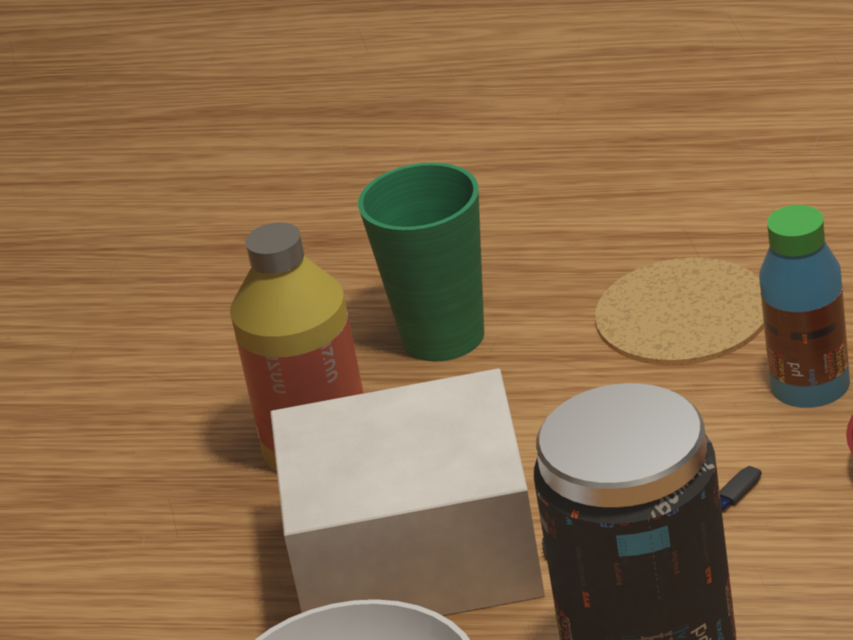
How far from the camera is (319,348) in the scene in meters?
1.566

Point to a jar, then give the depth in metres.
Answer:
[632,518], 1.348 metres

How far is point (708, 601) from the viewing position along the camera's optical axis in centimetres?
139.4

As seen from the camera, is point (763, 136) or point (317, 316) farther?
point (763, 136)

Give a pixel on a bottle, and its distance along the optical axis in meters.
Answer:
[803,311], 1.558 meters

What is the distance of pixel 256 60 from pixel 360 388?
0.461 m

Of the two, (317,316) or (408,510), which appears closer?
(408,510)

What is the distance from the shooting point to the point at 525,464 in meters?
1.592

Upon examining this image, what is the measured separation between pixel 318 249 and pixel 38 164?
24.4 cm

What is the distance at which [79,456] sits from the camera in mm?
1659

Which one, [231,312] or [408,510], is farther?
[231,312]

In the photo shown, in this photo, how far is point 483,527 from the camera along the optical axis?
1.468 meters

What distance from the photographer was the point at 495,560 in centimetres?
148.1

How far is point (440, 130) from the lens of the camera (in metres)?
1.894

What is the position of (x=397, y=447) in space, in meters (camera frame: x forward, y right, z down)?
(1.502, -0.015, 0.066)

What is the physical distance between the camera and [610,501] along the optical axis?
1.347m

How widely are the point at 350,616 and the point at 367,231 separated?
28.1cm

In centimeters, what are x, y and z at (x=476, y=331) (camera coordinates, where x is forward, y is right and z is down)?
(168.2, 2.9, 0.7)

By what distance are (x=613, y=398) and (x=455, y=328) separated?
28.5cm
